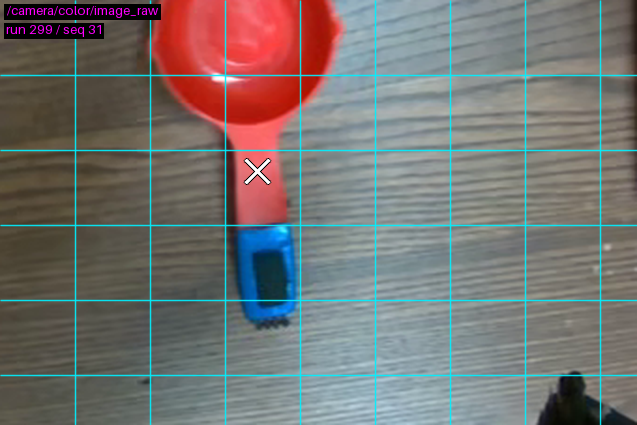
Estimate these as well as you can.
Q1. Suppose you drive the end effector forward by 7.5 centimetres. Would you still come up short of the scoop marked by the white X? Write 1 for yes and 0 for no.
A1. 1

